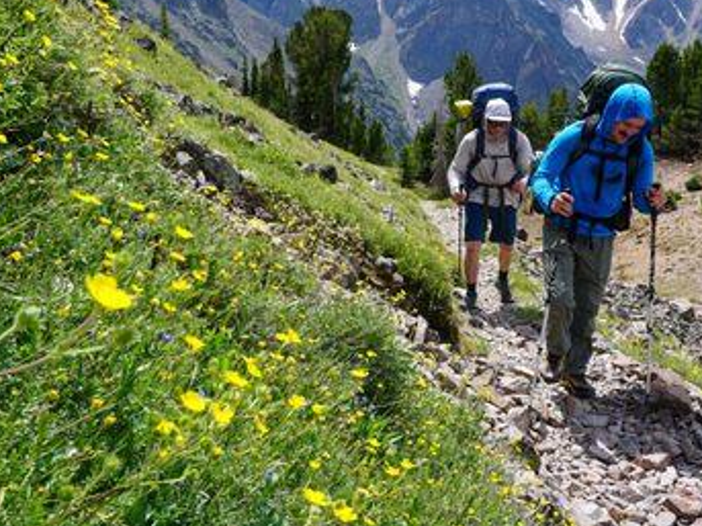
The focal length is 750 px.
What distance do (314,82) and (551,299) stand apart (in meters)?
69.8

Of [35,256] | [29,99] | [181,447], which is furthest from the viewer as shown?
[29,99]

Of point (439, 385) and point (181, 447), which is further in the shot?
point (439, 385)

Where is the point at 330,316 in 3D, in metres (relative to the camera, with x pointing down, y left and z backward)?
(0.38, 0.14, -5.39)

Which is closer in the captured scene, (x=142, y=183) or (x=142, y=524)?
(x=142, y=524)

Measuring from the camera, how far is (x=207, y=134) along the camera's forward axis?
1249 cm

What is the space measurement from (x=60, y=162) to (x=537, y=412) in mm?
5145

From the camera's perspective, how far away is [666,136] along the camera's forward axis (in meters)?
57.7

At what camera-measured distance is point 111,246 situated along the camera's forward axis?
379 centimetres

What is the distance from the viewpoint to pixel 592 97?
318 inches

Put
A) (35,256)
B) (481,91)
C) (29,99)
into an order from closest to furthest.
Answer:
1. (35,256)
2. (29,99)
3. (481,91)

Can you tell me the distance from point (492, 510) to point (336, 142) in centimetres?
7482

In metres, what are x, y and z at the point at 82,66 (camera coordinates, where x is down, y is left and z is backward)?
(-1.43, 1.95, -5.50)

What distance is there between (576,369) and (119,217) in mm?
5637

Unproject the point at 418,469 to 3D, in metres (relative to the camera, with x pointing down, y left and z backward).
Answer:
(1.24, -0.41, -4.53)

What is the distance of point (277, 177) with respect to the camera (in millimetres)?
11282

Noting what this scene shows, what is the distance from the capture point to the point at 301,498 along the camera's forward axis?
307 cm

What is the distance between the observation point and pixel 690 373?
1075 centimetres

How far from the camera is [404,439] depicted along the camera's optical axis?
4.97m

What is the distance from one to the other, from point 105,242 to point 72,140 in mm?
1128

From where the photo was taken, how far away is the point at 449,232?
27849 mm

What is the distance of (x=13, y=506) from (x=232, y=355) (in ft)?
5.94

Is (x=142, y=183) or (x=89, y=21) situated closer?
(x=142, y=183)
